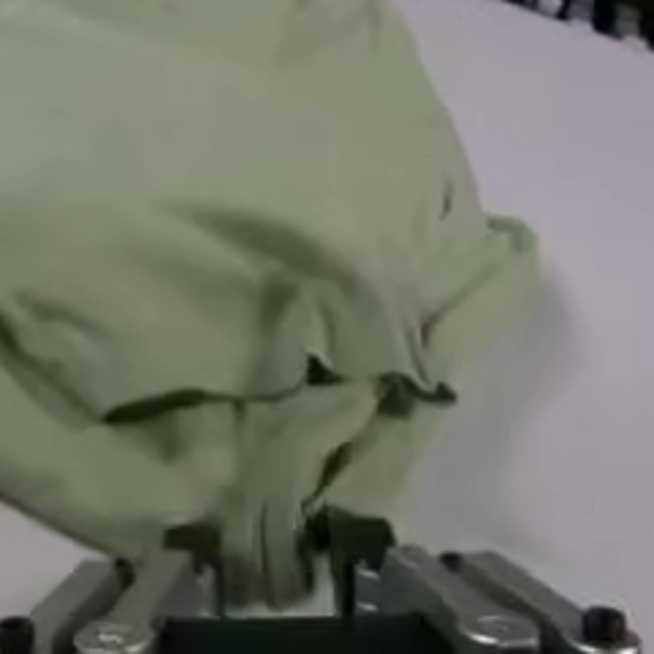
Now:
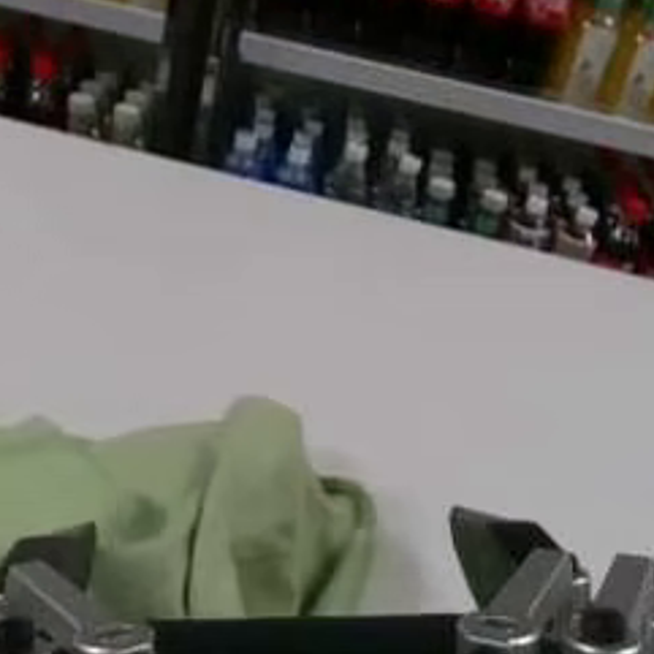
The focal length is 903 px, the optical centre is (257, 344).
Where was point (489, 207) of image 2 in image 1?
hidden
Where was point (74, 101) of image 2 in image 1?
out of view
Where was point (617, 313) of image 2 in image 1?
out of view
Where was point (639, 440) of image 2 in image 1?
out of view
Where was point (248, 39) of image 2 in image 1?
out of view
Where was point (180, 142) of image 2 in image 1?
out of view
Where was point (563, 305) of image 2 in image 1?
out of view
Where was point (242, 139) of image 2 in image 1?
out of view
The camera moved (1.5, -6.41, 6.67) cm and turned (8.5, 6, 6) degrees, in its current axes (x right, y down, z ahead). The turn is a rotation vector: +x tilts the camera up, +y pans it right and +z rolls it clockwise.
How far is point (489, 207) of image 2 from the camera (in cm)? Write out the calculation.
Same point in image 1: hidden, so can't triangulate
Depth ≈ 132.4 cm
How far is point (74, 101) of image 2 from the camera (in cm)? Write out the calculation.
Same point in image 1: out of view, so can't triangulate
Depth ≈ 134.2 cm
